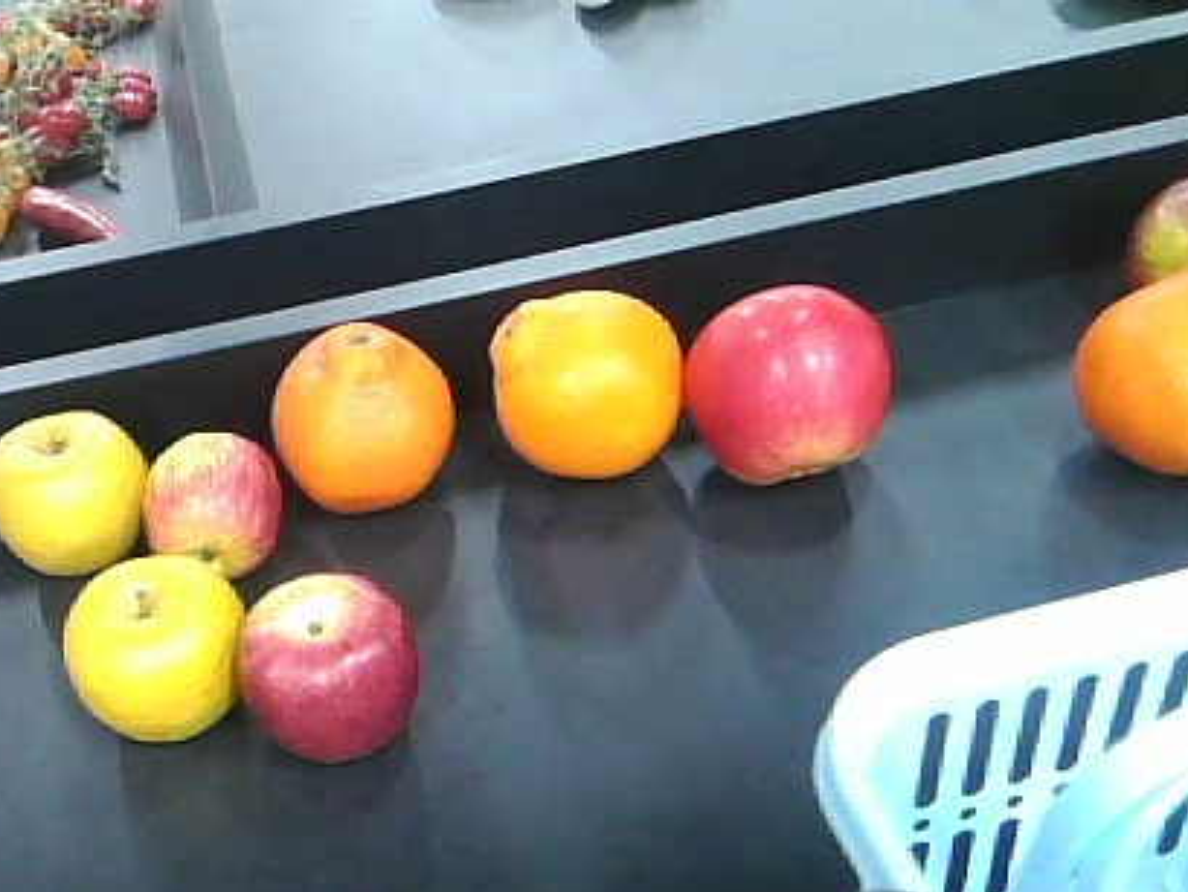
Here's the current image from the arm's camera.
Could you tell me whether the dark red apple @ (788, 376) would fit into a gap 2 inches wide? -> no
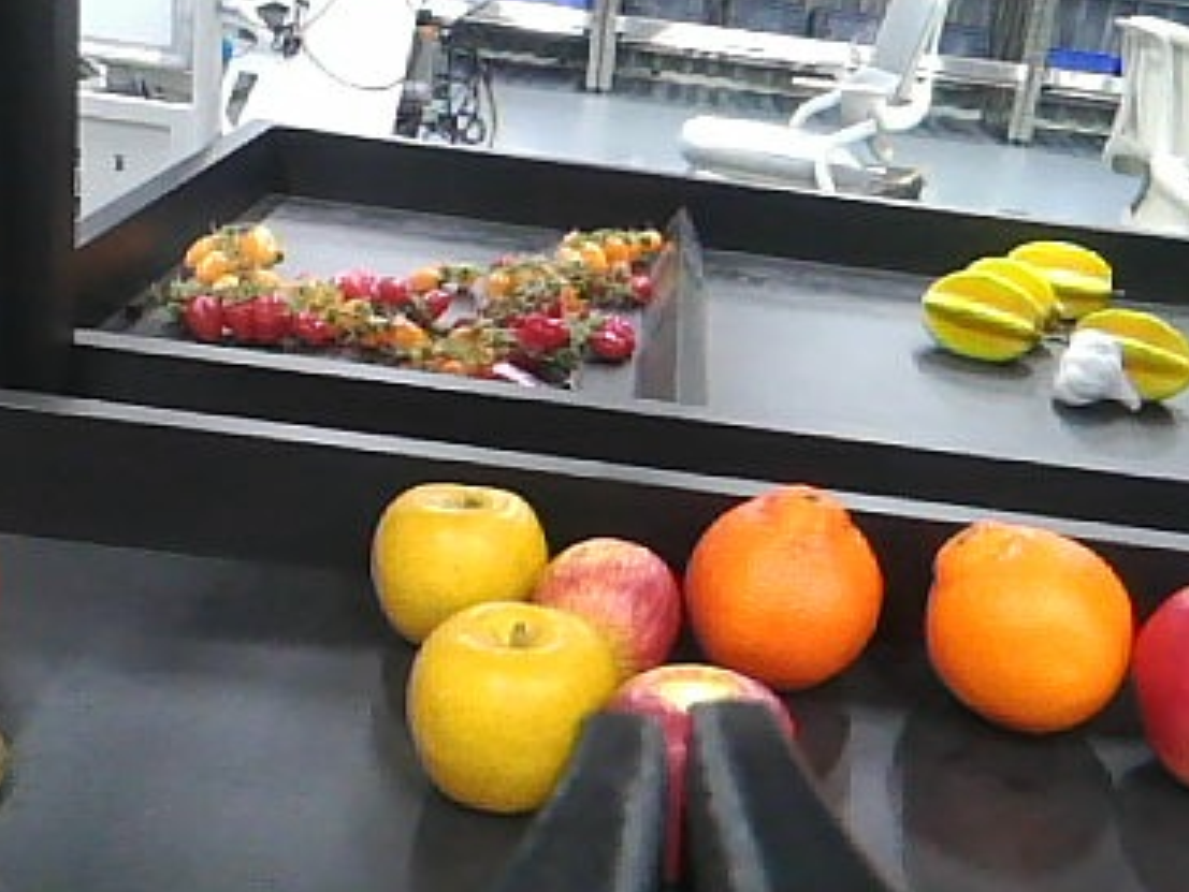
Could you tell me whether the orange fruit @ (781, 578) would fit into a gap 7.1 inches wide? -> yes
